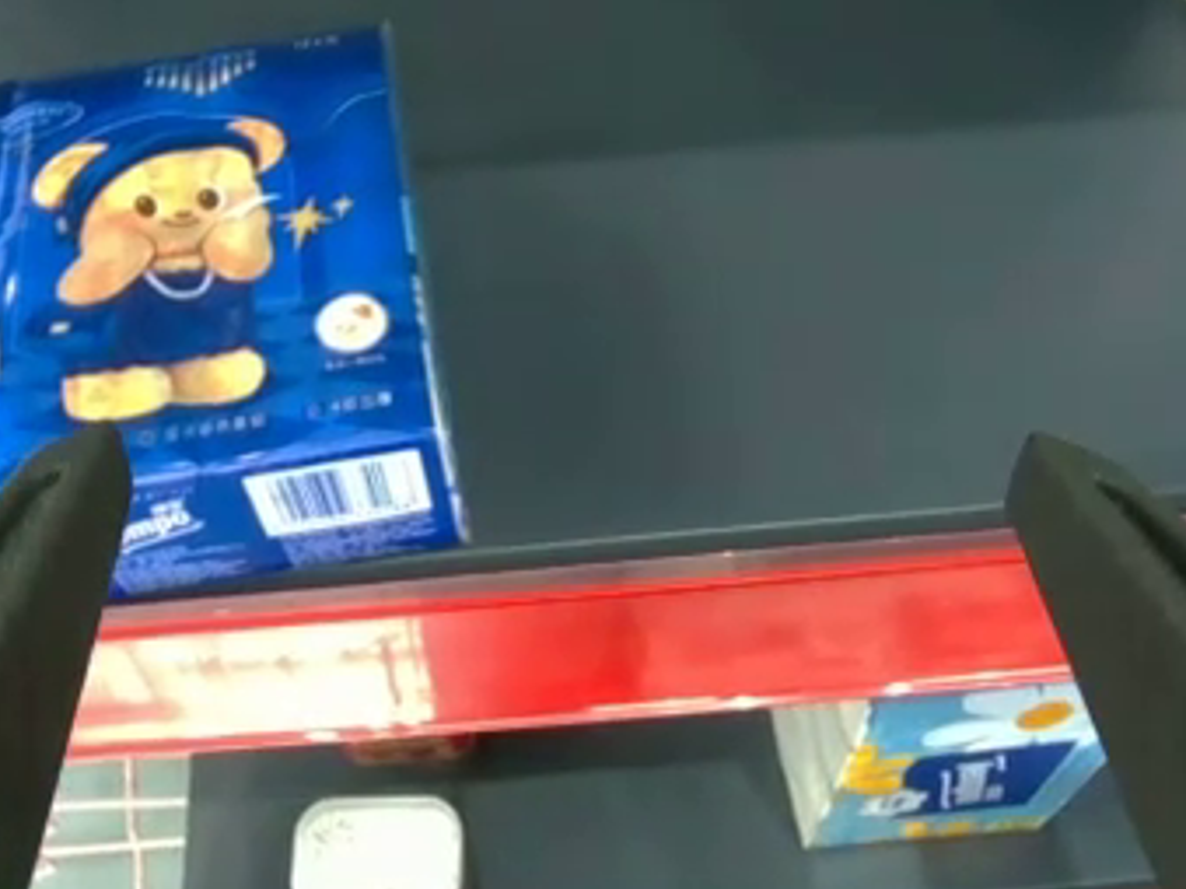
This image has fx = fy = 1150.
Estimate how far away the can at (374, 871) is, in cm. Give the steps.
True size: about 8.7 cm
Edge pixels: (292, 871), (463, 871)
Size in pixels = 463 - 292 = 171 px
Depth = focal length * true size / size in pixels = 1150 * 8.7 / 171 = 58.5 cm
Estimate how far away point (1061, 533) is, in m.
0.112
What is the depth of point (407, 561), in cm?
28.6
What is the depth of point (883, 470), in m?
0.290
